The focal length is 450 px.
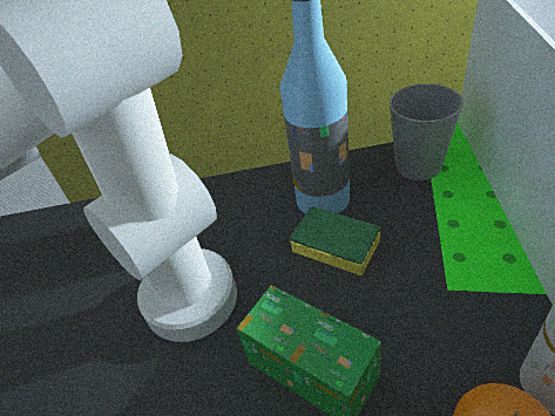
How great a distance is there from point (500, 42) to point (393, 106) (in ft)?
0.461

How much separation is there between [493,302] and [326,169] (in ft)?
0.781

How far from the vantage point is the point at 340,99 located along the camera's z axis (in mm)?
514

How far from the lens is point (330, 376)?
1.296ft

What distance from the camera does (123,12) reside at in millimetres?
279

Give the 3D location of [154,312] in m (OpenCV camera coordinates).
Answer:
(-0.141, 0.119, 0.511)

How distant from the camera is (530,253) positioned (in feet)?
1.751

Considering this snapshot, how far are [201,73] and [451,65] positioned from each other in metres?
0.509

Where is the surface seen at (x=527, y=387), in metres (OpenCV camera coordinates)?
(0.229, 0.165, 0.432)

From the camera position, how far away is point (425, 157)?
0.619m

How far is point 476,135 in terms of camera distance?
66.1 centimetres

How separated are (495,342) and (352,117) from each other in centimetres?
63.1

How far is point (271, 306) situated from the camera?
1.484ft

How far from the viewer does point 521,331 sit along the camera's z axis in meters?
0.481

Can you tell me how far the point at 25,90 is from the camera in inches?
11.93

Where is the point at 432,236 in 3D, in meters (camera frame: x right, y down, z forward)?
(0.194, 0.035, 0.583)

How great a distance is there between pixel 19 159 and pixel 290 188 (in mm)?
365
